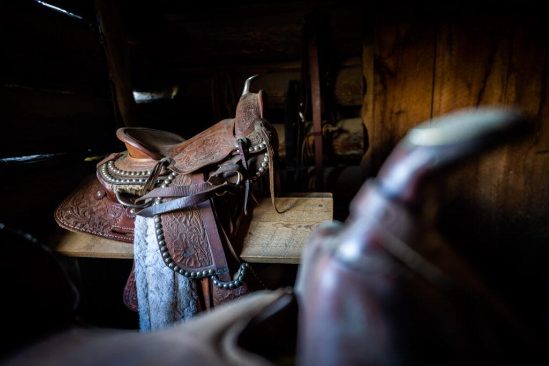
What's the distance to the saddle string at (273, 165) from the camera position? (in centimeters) roughly 85.1cm
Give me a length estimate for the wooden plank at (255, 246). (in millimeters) roughly 768mm
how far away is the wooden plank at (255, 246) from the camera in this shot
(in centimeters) roughly 81.3cm
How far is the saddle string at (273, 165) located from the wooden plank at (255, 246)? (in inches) roughly 8.7in
